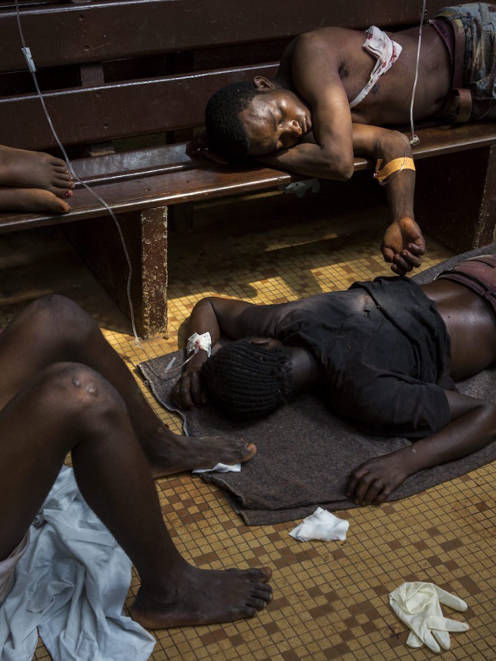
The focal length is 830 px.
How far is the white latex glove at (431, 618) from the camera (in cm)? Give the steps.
Edge pixels: (390, 605), (467, 605)
Physical span ≈ 20.3 cm
Span in pixels = 467 − 390 = 77 px
Depth = focal length × physical span / span in pixels = 830 × 20.3 / 77 = 218.8 cm
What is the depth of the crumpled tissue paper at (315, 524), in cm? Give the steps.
Edge pixels: (289, 532), (346, 531)
Physical span ≈ 16.9 cm
Span in pixels = √((346 − 289)² + (532 − 531)²) = 57 px
Depth = focal length × physical span / span in pixels = 830 × 16.9 / 57 = 246.1 cm
